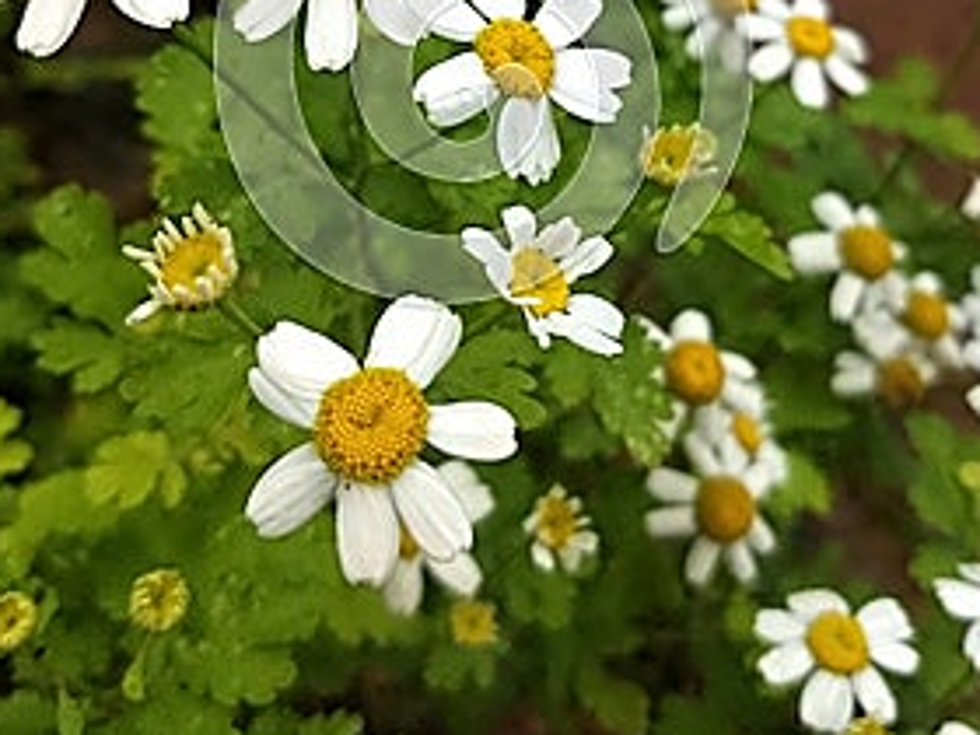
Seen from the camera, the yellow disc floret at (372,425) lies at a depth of 19 cm.
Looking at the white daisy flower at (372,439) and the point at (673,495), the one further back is the point at (673,495).
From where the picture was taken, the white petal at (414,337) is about 20 cm away.
